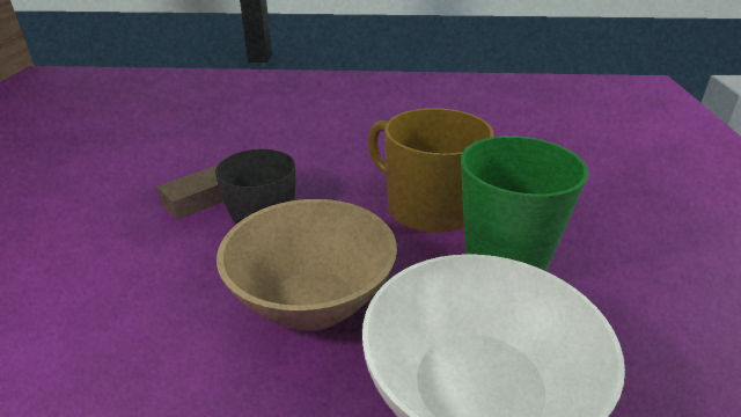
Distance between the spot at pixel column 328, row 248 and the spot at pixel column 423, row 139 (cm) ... 16.3
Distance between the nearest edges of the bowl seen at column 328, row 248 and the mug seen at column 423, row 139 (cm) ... 5.7
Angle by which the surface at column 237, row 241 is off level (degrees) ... 69
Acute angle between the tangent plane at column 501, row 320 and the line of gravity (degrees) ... 50
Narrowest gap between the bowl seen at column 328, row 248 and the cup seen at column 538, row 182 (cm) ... 5.8
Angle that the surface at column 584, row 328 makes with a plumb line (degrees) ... 24
